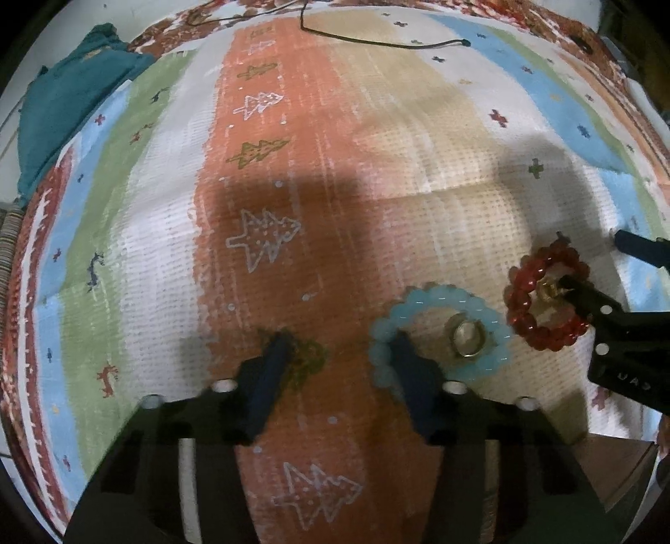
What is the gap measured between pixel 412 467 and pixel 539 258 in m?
0.137

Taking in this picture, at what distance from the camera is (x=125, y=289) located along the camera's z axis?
12.5cm

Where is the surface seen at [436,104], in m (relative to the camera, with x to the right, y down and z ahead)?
(0.077, -0.134, 0.158)

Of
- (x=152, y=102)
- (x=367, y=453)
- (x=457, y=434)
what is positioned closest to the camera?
(x=457, y=434)

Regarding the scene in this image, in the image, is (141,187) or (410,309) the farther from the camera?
(141,187)

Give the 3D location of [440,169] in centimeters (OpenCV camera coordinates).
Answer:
(6.2, -6.5, 14.0)

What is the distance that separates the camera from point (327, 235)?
0.132 m

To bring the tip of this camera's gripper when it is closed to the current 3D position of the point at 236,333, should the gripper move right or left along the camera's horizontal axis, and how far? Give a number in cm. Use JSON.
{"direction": "left", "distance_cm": 4.9}

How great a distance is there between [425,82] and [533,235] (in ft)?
0.519

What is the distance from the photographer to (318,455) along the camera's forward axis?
96 millimetres

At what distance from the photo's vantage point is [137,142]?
0.573 ft

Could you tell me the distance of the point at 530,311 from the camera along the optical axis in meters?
0.115

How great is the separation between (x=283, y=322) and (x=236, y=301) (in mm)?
27

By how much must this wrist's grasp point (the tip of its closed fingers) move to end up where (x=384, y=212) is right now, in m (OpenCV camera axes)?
(0.024, -0.069, 0.004)

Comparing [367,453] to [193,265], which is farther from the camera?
[193,265]

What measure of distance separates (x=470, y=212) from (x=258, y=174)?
0.128m

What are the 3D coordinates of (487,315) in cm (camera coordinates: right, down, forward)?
(7.6, 2.0, 11.5)

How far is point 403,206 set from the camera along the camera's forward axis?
0.135 meters

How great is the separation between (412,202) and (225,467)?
0.471 feet

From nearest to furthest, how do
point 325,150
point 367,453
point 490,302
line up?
point 367,453
point 490,302
point 325,150

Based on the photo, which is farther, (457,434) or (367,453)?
(367,453)

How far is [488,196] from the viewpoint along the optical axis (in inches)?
5.26

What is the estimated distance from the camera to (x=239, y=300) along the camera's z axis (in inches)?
4.79

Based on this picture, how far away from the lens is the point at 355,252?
0.129 meters

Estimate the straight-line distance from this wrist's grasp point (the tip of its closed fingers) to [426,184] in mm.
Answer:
103

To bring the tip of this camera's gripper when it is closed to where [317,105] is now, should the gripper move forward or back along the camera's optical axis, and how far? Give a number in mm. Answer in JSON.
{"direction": "forward", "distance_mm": 34}

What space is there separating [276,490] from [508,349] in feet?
0.449
